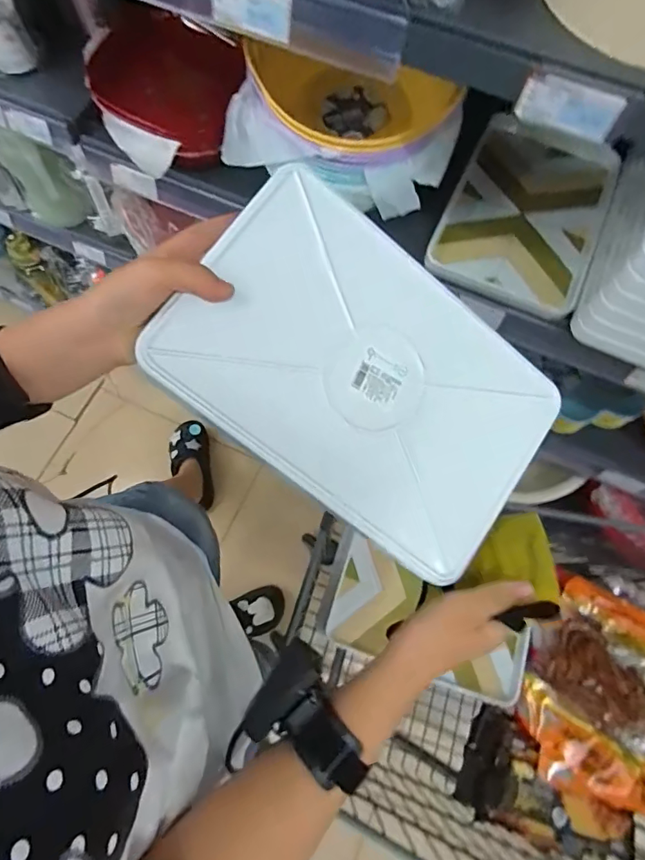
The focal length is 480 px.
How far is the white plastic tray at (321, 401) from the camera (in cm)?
35.0
